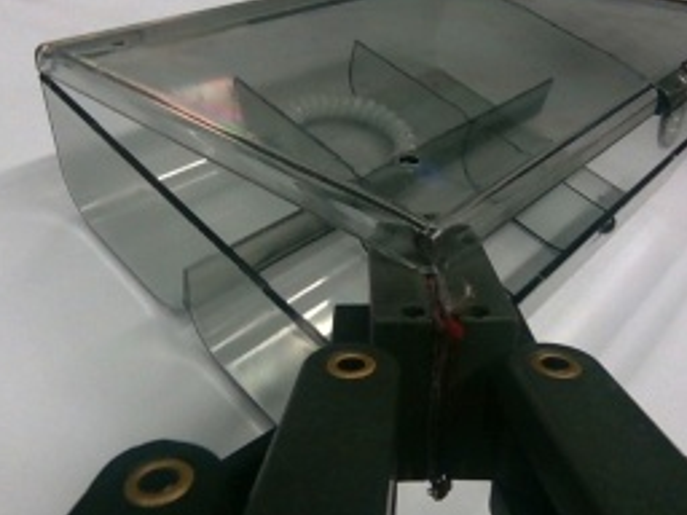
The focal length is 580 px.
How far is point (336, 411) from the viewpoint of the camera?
0.215ft

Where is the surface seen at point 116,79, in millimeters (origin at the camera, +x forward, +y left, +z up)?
(138, 53, 42)

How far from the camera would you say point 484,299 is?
83 millimetres

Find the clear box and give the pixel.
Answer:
(387, 105)

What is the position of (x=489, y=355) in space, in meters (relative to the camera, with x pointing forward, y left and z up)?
(0.079, -0.020, -0.013)

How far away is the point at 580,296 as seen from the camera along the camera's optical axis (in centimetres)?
19.1

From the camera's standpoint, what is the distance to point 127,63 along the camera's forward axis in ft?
0.503

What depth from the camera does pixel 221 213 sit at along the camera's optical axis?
0.603 feet

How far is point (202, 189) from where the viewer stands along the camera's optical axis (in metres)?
0.190

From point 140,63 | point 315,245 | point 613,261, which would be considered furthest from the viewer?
point 613,261

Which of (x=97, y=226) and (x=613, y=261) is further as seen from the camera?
(x=613, y=261)

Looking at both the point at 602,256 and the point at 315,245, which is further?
the point at 602,256

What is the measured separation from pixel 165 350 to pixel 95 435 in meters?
0.026

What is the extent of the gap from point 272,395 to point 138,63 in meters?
0.095

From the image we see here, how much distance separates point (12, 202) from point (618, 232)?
0.682 feet

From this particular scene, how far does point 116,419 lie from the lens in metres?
0.136

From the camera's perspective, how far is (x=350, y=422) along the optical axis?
2.52 inches

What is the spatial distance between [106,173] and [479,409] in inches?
4.48
